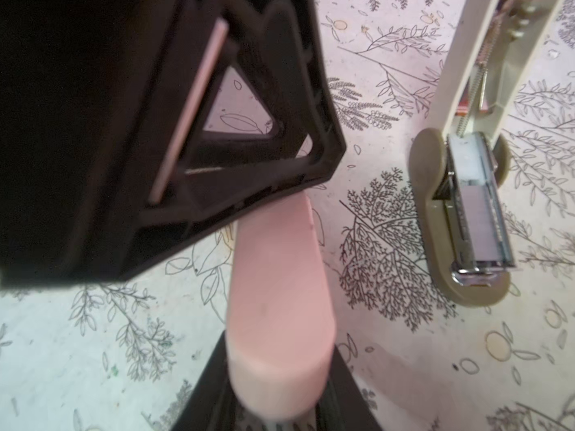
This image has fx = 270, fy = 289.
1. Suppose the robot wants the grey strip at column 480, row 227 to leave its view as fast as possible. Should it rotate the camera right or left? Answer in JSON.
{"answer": "left"}
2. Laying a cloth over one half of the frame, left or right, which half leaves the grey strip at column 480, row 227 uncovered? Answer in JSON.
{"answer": "left"}
